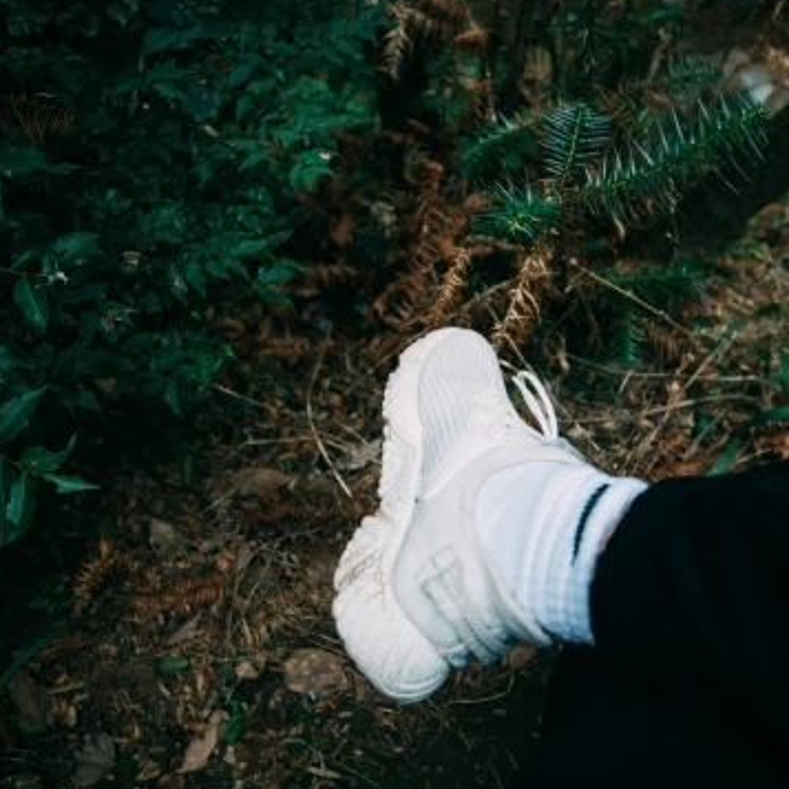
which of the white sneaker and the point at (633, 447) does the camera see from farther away the point at (633, 447)
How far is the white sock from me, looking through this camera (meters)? Close to 0.546m.
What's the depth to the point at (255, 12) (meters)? I'd estimate 0.690m.
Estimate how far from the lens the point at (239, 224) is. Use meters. Roughly 0.674m.
